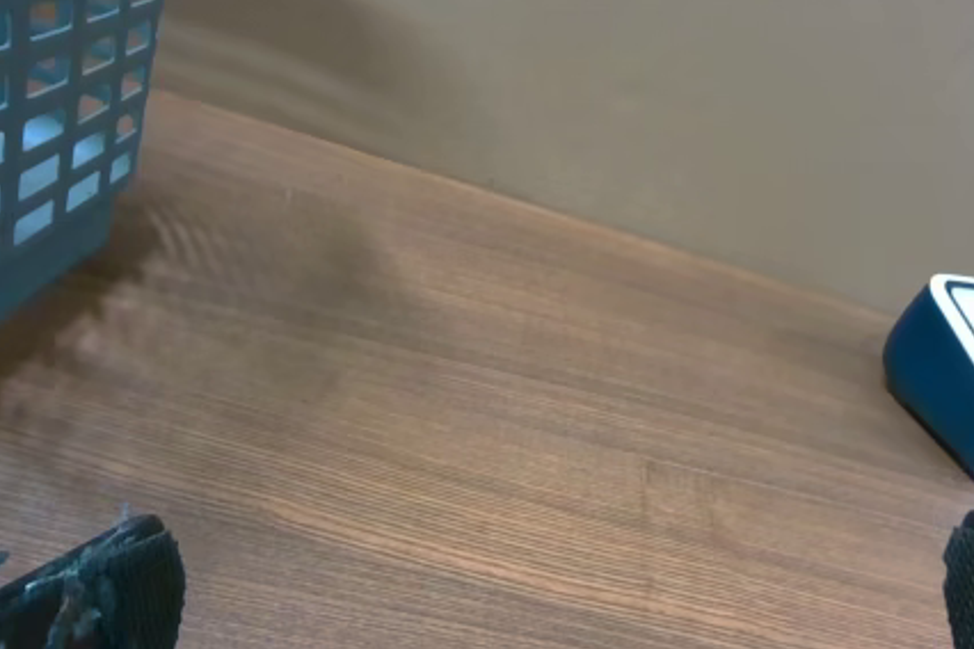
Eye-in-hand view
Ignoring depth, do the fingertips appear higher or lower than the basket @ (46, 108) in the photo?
lower

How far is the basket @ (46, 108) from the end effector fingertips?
around 30.4 centimeters

